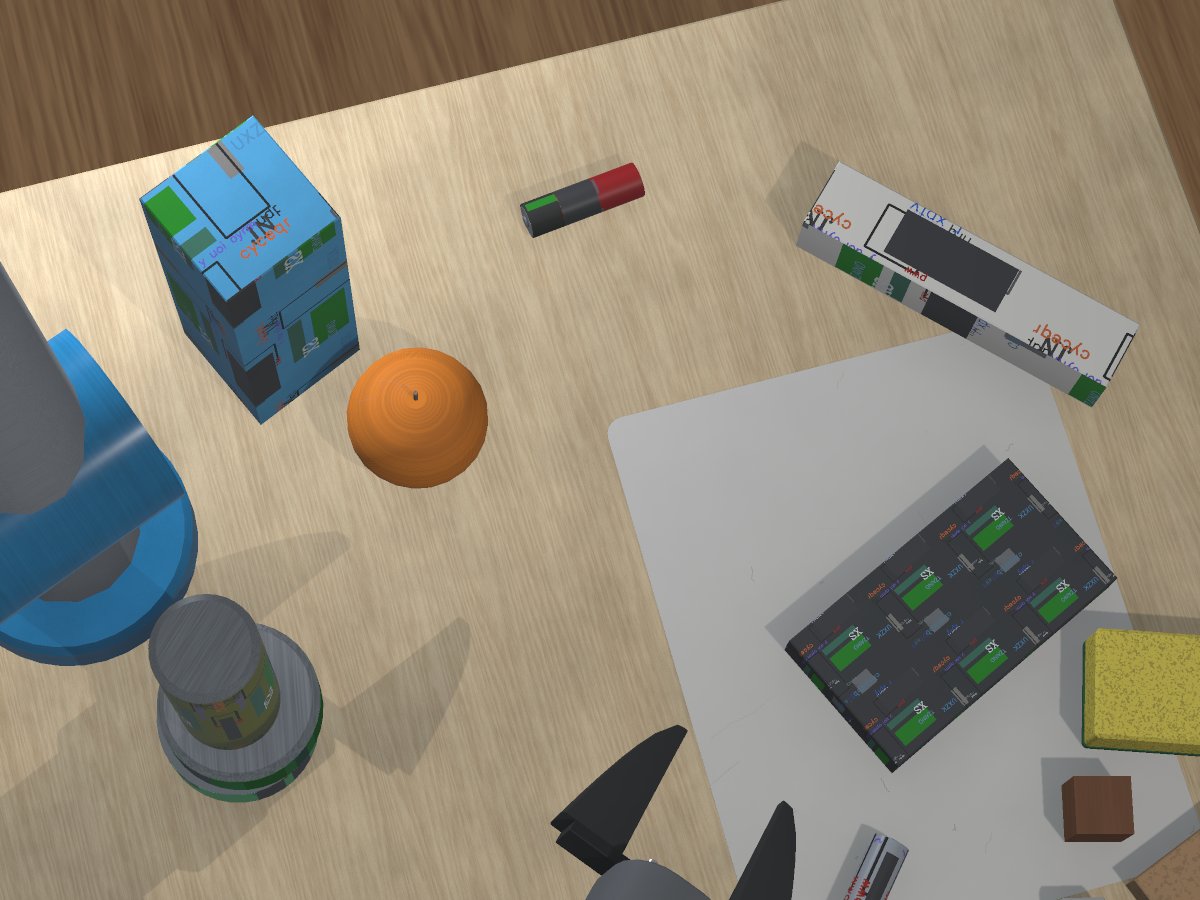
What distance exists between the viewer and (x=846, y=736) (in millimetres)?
1449

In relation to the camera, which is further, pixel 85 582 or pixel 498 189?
pixel 498 189

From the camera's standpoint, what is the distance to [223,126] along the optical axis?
2284 millimetres

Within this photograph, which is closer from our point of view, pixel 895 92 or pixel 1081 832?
pixel 1081 832

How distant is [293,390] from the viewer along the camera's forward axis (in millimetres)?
1476

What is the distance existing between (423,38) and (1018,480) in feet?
3.30

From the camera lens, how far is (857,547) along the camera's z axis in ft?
4.86

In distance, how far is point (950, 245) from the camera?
1.49 m

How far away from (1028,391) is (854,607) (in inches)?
6.83

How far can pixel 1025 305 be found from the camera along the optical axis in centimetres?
148.3

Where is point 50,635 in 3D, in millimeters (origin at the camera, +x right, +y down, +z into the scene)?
(-295, 100, 1412)

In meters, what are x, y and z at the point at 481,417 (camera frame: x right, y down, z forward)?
(-0.065, -0.018, 1.440)

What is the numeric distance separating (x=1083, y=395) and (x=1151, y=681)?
0.570 feet

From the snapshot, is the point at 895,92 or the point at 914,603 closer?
the point at 914,603

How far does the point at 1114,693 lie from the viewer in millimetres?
1426

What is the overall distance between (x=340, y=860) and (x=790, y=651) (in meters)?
0.27

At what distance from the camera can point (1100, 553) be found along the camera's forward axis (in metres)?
1.49
